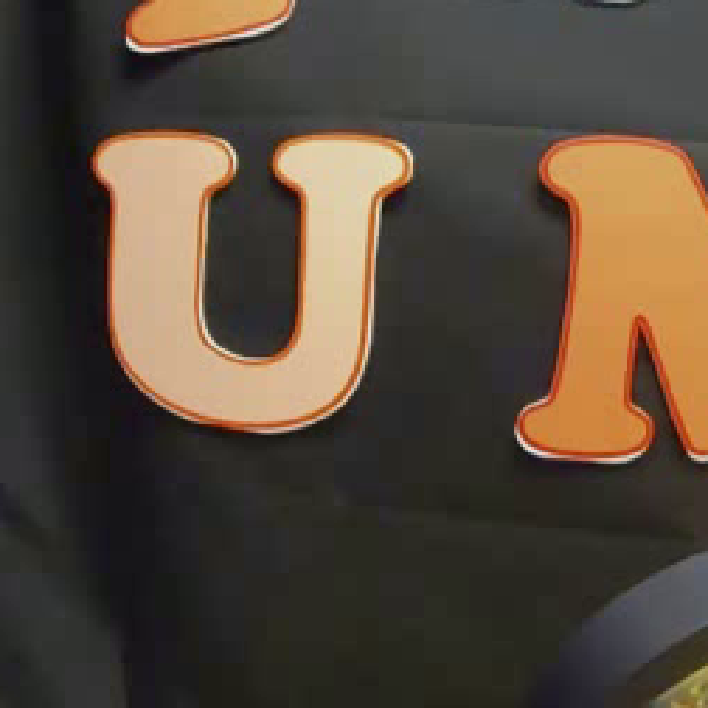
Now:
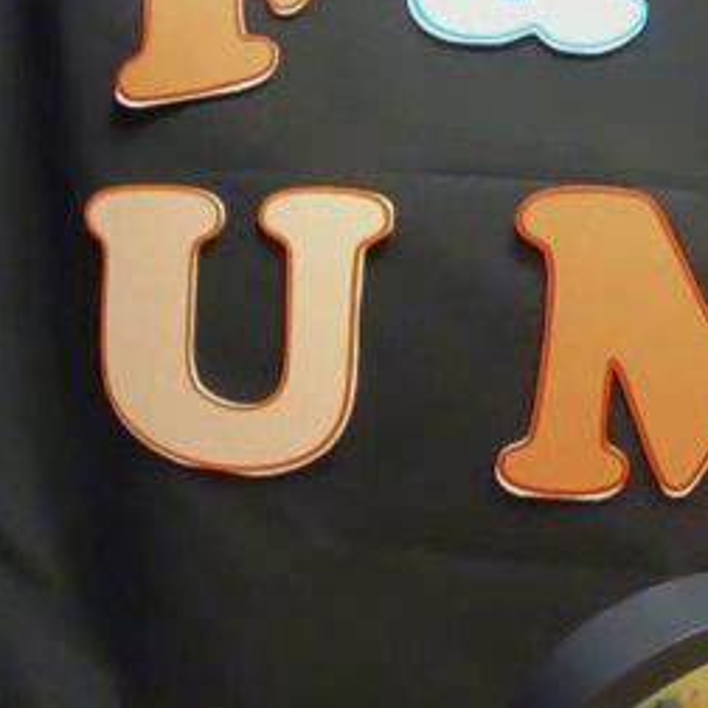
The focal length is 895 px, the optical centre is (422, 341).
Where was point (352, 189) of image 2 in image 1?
[370, 137]
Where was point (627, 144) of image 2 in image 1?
[656, 95]
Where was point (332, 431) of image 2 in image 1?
[346, 387]
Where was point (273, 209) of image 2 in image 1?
[288, 156]
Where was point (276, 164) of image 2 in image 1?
[291, 111]
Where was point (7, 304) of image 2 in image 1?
[12, 258]
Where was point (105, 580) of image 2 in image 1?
[110, 542]
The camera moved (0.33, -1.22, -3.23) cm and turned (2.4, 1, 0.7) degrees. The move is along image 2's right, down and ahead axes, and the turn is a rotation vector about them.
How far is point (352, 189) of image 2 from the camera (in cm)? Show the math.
Same point in image 1: (370, 137)
Lens distortion: too large to triangulate
Depth by eye ≈ 86.5 cm
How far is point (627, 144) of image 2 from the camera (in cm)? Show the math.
Same point in image 1: (656, 95)
Lens distortion: too large to triangulate
Depth by eye ≈ 82.6 cm
